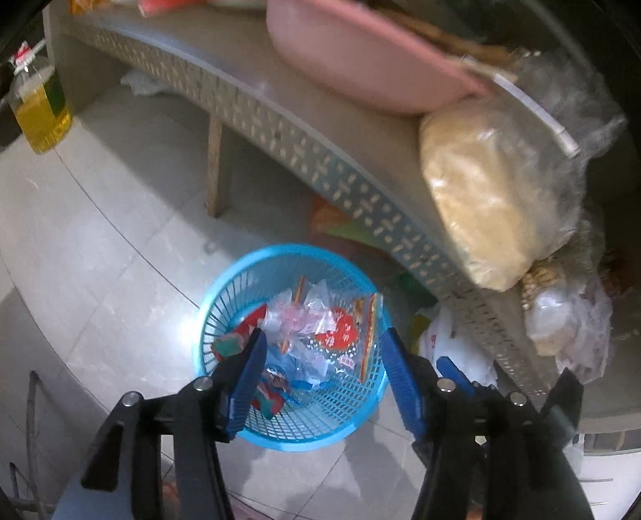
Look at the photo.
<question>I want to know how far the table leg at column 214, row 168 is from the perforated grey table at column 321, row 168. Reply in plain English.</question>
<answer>Straight-line distance, the table leg at column 214, row 168 to the perforated grey table at column 321, row 168: 20.4 cm.</answer>
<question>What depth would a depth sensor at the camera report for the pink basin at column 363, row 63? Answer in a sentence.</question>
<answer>Judging by eye, the pink basin at column 363, row 63 is 13.5 cm from the camera.</answer>
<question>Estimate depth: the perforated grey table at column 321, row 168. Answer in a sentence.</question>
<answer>Along the camera's viewing axis, the perforated grey table at column 321, row 168 is 18.6 cm out.</answer>
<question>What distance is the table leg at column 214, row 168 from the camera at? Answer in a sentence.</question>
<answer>The table leg at column 214, row 168 is at a depth of 31.7 cm.</answer>
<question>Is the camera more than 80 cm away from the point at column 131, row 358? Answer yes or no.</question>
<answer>No</answer>
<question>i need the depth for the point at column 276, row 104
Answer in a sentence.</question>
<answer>The distance between the lens and the point at column 276, row 104 is 16.8 cm.</answer>
